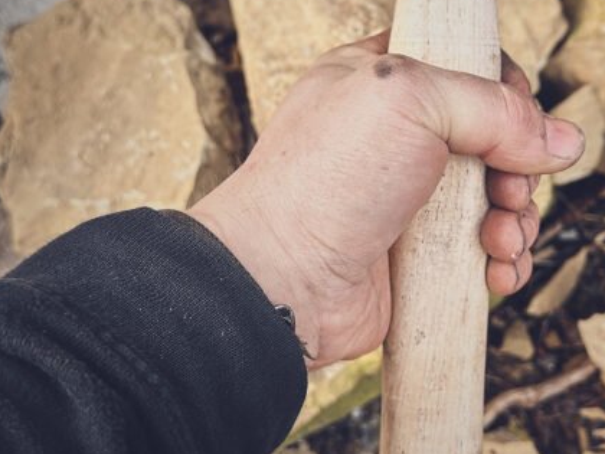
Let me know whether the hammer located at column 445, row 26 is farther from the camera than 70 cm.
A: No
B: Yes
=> A: No
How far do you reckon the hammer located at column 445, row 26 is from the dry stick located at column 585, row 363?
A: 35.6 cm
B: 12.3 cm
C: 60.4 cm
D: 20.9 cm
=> D: 20.9 cm
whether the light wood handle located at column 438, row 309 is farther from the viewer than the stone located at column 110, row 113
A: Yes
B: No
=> B: No
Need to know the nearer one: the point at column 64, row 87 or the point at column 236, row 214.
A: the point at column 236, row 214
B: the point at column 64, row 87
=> A: the point at column 236, row 214
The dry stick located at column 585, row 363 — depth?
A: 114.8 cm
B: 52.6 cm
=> B: 52.6 cm
